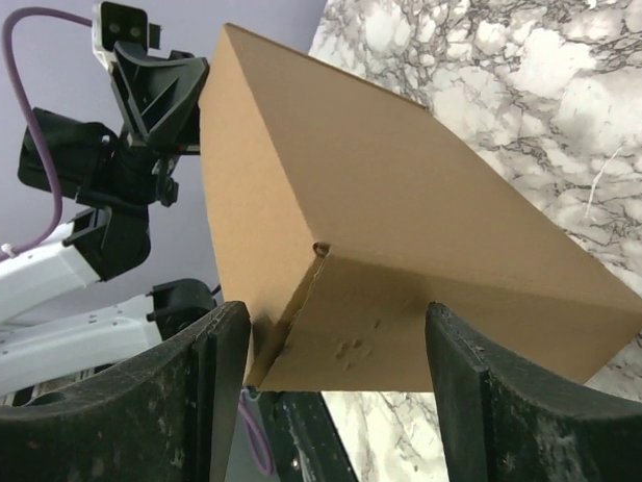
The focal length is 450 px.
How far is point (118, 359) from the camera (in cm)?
52.1
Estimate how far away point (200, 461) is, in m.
0.100
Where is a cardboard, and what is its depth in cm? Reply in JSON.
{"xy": [369, 223], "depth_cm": 14.6}
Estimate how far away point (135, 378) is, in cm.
8.2
